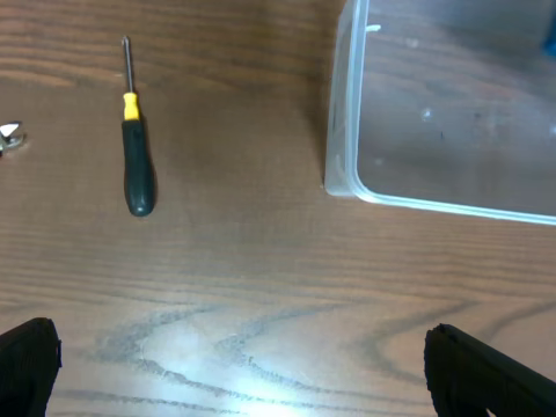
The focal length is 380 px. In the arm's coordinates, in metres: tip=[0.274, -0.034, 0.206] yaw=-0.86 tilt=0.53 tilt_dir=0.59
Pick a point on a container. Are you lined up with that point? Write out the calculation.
Container: at (470, 123)
Where the gripper would land: (223, 268)
Error right in the image ≈ 0.217 m
Error up in the image ≈ 0.128 m
Image right, in the arm's axes = (cos(yaw), sin(yaw)) = (cos(-0.86), sin(-0.86)) = (0.652, -0.758)
Image up, in the arm's axes = (-sin(yaw), cos(yaw)) = (0.758, 0.652)
Move = error right · image right + error up · image up = 0.217 · (0.652, -0.758) + 0.128 · (0.758, 0.652) = (0.239, -0.081) m
New position = tip + move = (0.274, -0.034) + (0.239, -0.081) = (0.513, -0.115) m
Length of the move = √(0.239² + (-0.081)²) = 0.252 m
Lined up (within 0.02 m)? 0.252 ≥ 0.02, so no
